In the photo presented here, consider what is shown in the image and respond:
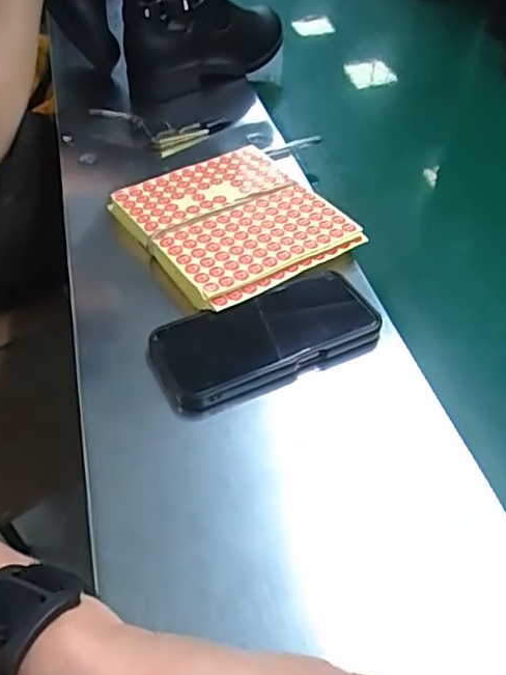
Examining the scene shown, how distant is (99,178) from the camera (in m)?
0.771

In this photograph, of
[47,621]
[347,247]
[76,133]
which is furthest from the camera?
[76,133]

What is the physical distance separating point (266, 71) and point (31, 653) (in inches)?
33.80

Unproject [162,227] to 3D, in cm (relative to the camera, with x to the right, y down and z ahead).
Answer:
(-7.9, -9.5, 54.5)

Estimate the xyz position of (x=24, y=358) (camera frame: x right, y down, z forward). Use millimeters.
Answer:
(-313, 28, 860)

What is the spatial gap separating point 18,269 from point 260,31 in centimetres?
44.9

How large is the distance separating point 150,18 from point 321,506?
1.995ft

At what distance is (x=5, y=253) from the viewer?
31.99 inches

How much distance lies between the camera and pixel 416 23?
1.190m

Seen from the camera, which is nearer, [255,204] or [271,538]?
[271,538]

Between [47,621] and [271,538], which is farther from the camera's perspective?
[271,538]

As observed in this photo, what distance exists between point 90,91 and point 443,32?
657mm

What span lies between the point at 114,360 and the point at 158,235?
0.123m

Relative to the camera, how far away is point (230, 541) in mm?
366

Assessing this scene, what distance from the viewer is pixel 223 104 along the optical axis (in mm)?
866

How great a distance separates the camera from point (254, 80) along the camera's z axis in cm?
91.0

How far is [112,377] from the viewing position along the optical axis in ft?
1.506

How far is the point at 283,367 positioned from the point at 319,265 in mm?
117

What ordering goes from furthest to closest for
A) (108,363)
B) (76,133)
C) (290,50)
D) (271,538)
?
(290,50) → (76,133) → (108,363) → (271,538)

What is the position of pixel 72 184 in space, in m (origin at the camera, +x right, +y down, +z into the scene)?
(-0.222, -0.188, 0.772)

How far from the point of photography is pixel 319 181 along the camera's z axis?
0.724 metres

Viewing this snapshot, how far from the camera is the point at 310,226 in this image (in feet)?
1.798

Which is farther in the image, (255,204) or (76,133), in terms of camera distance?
(76,133)
